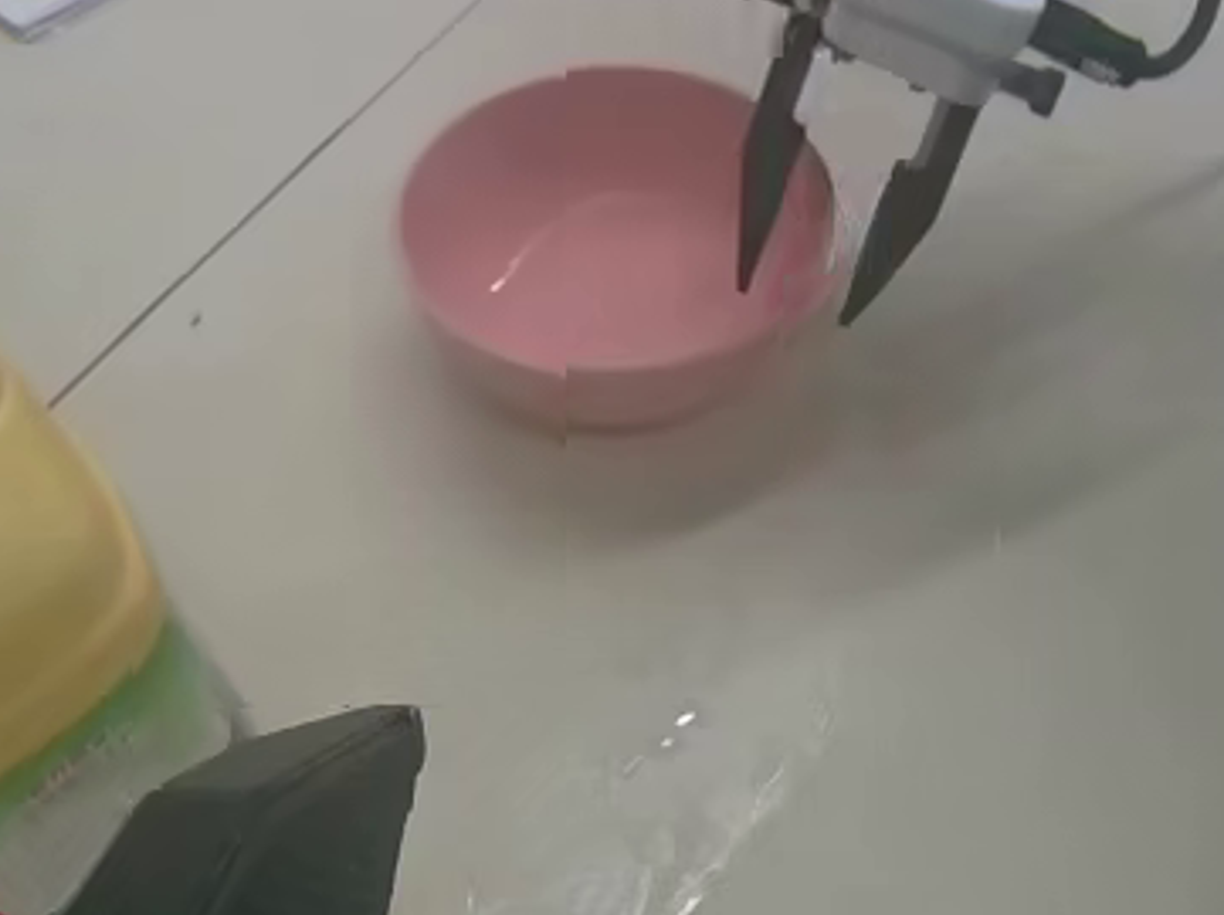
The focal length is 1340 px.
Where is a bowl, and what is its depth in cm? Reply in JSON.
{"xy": [567, 221], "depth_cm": 44.0}
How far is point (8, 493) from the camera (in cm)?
19.7
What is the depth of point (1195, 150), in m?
0.470
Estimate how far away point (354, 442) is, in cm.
41.3
